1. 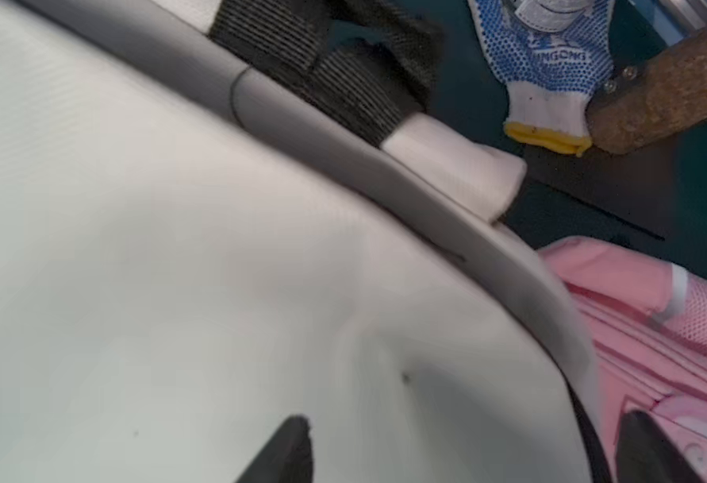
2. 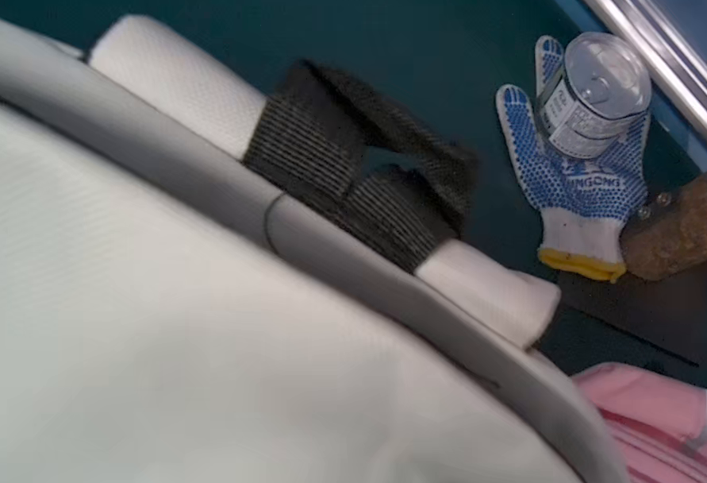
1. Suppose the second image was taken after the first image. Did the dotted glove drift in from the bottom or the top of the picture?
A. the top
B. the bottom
A.
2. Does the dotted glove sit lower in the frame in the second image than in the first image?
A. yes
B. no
A.
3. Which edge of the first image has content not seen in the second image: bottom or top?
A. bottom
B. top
A.
